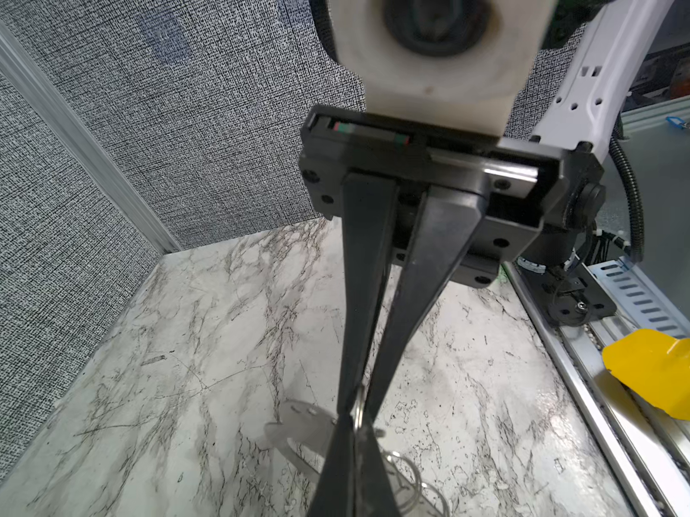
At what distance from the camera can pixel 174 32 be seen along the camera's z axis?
50.4 centimetres

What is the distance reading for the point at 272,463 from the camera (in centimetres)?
30.8

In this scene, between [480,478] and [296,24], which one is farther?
[296,24]

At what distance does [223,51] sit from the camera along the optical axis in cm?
51.9

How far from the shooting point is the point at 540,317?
0.336 m

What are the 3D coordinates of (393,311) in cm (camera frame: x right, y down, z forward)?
(1.6, 1.7, 9.6)

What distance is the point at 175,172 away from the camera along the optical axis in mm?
662

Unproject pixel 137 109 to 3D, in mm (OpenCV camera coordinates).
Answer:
(-406, -273, 583)

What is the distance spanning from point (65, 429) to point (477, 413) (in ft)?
1.840

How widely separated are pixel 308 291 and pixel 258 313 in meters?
0.088

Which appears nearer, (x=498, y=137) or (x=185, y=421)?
(x=498, y=137)

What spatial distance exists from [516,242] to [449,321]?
0.266 m

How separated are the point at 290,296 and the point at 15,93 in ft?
1.953

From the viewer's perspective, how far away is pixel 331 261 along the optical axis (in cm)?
51.8

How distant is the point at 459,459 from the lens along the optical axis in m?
0.263

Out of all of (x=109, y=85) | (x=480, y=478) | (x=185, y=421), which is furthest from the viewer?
(x=109, y=85)

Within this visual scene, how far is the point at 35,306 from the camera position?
49.9 cm

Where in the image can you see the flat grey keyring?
[297,422]
